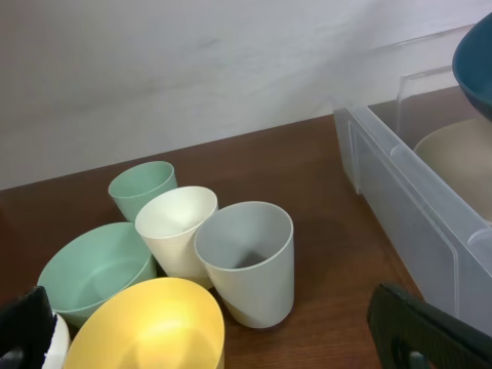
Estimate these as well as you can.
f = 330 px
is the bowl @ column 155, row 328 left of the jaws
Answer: yes
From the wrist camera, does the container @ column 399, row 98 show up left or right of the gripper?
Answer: right
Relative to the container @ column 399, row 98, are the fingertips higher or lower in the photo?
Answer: lower
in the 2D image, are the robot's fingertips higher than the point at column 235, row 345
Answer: yes
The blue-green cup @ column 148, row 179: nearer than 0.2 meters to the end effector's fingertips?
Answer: no
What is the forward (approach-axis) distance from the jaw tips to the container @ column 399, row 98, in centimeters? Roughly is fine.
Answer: ~35 centimeters
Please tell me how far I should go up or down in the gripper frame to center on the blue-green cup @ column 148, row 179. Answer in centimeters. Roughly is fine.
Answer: down 10 centimeters
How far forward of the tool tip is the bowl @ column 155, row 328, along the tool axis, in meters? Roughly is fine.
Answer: ~0.14 meters
